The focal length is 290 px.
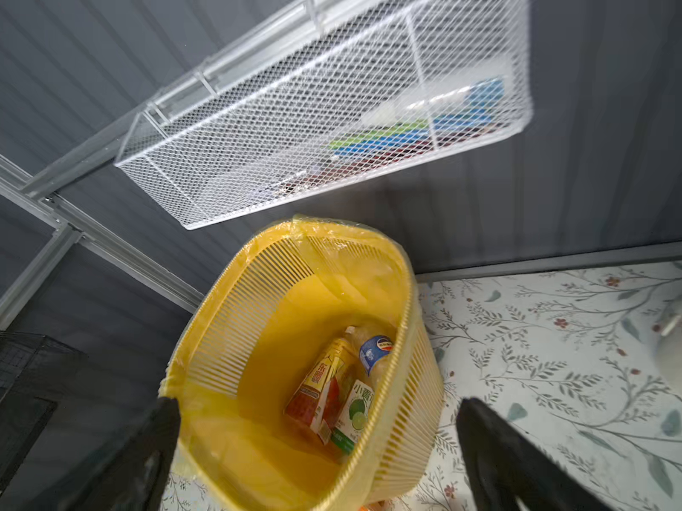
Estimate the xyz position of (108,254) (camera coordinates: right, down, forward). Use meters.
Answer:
(-0.558, -0.002, 0.645)

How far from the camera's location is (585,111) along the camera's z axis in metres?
0.33

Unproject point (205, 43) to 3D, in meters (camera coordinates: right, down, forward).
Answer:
(-0.152, -0.223, 0.306)

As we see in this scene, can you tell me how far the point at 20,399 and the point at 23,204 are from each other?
0.35 m

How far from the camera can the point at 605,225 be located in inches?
18.01

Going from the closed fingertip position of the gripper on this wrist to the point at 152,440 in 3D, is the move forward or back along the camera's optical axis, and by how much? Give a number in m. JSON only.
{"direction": "back", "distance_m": 0.018}

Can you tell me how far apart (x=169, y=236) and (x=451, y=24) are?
65.0 cm

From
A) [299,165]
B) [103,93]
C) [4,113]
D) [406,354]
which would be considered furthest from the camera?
[4,113]

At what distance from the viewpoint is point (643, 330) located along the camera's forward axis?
411mm

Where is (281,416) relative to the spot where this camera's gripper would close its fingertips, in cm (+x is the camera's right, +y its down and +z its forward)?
(-8.2, 17.3, 32.7)

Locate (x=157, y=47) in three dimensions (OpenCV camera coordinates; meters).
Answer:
(-0.215, -0.228, 0.313)

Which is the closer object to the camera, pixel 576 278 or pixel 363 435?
pixel 363 435

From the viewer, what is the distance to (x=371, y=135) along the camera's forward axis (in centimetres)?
28.0

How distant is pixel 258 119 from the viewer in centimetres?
24.0

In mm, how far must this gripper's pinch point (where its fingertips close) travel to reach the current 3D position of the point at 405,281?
164

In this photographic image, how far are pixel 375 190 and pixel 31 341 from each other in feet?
2.26

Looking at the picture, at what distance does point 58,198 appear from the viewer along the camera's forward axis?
552 mm

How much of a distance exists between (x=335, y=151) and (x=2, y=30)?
0.44 m

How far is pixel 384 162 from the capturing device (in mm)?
254

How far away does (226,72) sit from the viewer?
307 millimetres

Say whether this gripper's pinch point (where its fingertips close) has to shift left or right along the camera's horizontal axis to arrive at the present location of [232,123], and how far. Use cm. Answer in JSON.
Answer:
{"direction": "left", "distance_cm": 8.7}

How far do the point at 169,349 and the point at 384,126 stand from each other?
808 millimetres

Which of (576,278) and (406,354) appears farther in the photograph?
(576,278)

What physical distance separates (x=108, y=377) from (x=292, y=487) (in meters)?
0.62

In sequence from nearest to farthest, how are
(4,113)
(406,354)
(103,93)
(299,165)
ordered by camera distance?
(406,354)
(299,165)
(103,93)
(4,113)

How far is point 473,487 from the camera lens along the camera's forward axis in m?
0.09

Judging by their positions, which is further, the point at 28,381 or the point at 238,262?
the point at 28,381
